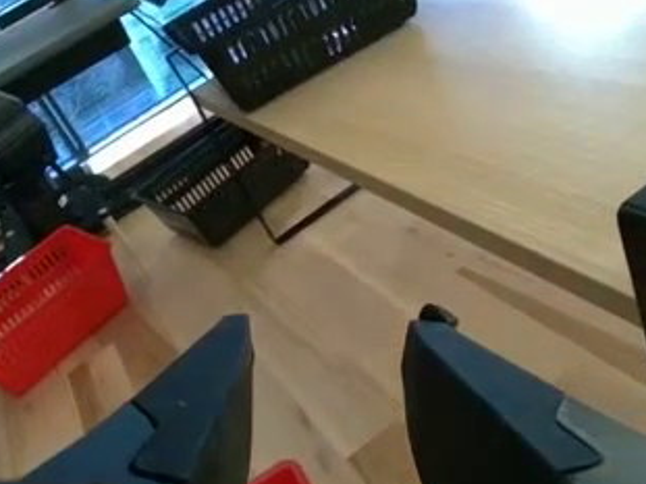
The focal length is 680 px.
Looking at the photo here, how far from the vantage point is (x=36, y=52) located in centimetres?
105.9

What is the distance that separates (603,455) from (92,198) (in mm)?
750

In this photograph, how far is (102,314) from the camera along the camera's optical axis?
0.583 meters

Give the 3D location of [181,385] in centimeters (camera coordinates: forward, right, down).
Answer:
(7.7, -1.6, 1.7)

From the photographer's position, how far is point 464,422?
3.23 inches

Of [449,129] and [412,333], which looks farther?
[449,129]

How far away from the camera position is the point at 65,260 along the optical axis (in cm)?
62.0

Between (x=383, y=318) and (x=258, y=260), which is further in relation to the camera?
(x=258, y=260)

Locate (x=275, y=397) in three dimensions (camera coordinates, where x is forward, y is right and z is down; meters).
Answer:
(0.432, -0.031, 0.100)

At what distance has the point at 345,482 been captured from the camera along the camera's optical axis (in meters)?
0.362

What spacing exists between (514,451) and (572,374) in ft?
1.042

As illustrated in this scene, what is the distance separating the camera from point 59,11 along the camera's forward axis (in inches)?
50.71

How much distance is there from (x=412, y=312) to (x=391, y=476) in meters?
0.120

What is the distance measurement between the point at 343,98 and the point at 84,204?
0.462 meters

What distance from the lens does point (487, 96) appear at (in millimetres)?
319

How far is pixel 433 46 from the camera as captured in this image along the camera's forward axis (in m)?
0.394

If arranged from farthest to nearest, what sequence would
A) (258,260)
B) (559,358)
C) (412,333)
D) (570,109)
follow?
(258,260), (559,358), (570,109), (412,333)

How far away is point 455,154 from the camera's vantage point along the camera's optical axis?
287mm

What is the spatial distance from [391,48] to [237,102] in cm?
10.2

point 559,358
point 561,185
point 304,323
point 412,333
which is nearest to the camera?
point 412,333

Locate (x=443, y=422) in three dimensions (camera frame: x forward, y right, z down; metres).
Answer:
(0.089, 0.015, 0.023)

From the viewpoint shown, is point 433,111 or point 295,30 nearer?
point 433,111

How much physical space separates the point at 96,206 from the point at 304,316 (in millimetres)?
371
